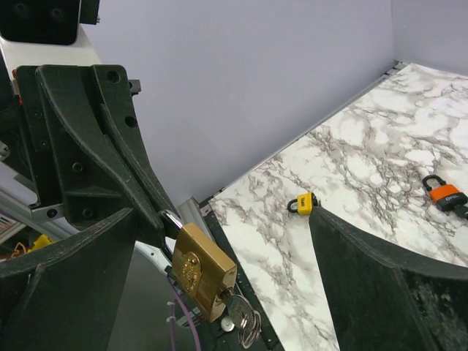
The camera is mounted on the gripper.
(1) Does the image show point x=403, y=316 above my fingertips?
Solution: No
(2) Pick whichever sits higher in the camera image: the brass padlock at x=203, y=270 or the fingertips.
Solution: The fingertips
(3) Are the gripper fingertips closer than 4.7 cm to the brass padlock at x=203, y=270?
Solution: Yes
